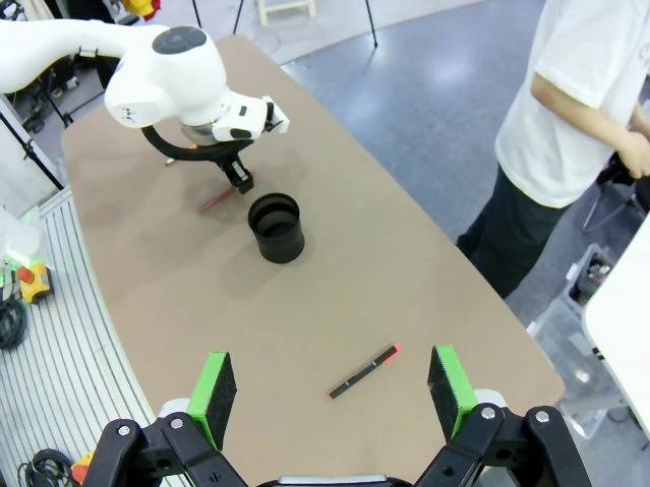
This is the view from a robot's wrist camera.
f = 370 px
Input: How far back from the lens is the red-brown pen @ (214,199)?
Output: About 69.7 centimetres.
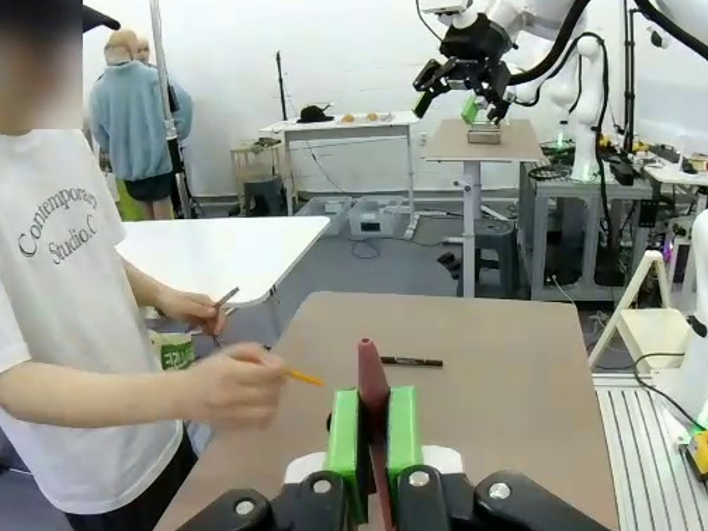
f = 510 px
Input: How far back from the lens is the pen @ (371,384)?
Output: About 14.5 centimetres.
